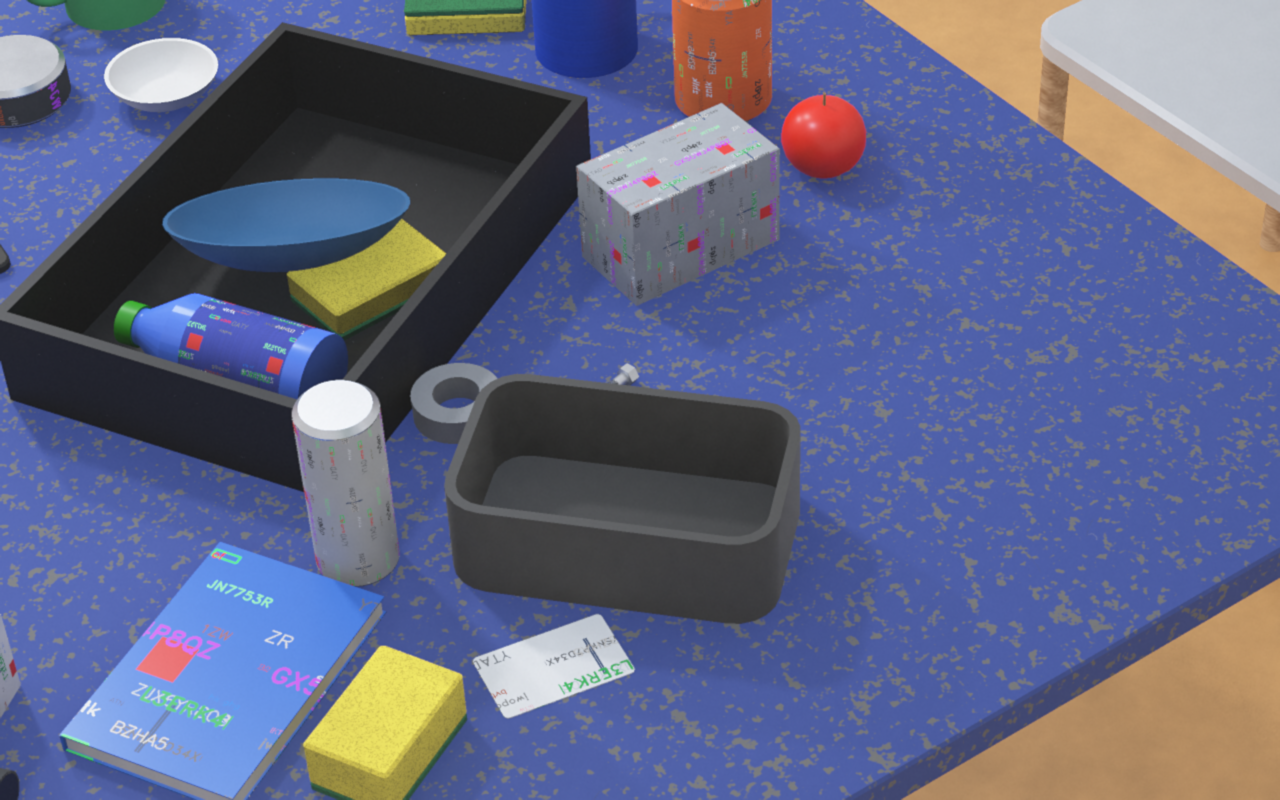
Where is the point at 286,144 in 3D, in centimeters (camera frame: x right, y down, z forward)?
(-27.1, -19.6, 200.3)

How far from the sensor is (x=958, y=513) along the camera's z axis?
1.681 metres

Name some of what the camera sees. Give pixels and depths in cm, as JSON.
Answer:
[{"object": "sponge", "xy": [386, 729], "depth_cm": 150.7}, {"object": "bottle", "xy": [235, 343], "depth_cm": 173.5}]

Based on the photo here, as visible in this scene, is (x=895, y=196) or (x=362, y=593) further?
(x=895, y=196)

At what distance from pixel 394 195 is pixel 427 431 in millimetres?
210

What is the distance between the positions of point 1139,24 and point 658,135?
92.1cm

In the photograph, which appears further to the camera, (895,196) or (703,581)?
(895,196)

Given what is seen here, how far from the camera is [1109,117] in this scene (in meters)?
3.281

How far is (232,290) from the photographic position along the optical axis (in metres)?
1.872

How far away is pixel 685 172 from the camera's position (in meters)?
1.826

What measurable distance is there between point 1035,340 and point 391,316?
1.478ft

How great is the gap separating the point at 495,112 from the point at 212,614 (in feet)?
1.659

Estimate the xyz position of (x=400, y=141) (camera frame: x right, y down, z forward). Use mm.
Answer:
(-183, -198, 2001)

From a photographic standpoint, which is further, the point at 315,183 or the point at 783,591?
the point at 315,183

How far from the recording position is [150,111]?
2.033m

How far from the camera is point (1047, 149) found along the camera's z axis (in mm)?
1970

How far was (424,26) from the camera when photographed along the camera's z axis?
2.106m

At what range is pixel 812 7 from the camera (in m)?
2.124
